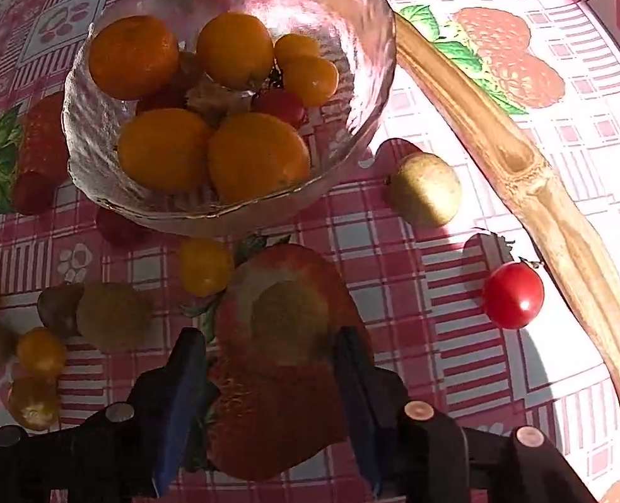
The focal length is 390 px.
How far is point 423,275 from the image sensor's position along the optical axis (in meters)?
0.134

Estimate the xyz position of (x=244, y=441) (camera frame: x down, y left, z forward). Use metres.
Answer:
(0.065, 0.021, 0.120)

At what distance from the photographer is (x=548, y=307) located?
125 millimetres

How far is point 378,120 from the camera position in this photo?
0.333ft

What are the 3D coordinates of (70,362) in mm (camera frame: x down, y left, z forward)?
(47, 97, 132)

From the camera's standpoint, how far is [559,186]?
130 millimetres

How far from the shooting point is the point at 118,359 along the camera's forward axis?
13.2 cm

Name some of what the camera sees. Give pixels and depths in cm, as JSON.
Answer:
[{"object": "red tomato", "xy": [514, 295], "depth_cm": 11.2}, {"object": "long bamboo scoop", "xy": [549, 202], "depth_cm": 12.8}, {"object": "brown kiwi-like fruit", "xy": [290, 322], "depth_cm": 11.2}]

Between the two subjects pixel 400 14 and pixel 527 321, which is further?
pixel 400 14

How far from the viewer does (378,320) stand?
130 mm

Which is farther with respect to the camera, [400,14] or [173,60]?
[400,14]

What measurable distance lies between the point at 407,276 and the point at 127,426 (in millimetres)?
102

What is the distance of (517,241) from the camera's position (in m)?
0.134

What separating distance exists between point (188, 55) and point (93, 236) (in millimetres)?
89

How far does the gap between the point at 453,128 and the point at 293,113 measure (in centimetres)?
6.6

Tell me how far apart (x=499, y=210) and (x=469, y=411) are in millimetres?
75

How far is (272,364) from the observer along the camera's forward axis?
0.128 m

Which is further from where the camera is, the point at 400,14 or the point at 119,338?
the point at 400,14
